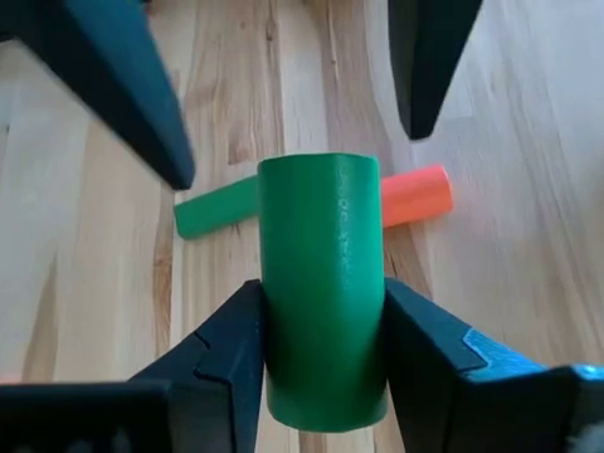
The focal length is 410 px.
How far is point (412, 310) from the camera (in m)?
0.085
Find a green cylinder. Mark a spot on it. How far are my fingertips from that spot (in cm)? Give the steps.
Where the fingertips would meet: pixel (319, 297), depth: about 10.9 cm
Green cylinder: pixel (318, 188), depth: about 9.1 cm
Ahead = object depth - fingertip depth = 9.1 - 10.9 = -1.8 cm
Right of the fingertips: about -0.2 cm
Down from the fingertips: about -2.7 cm
Straight-line distance = sqrt(ahead^2 + right^2 + down^2) = sqrt((-1.8)^2 + (-0.2)^2 + (-2.7)^2) = 3.3 cm
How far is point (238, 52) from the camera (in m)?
0.338
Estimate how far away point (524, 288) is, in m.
0.236
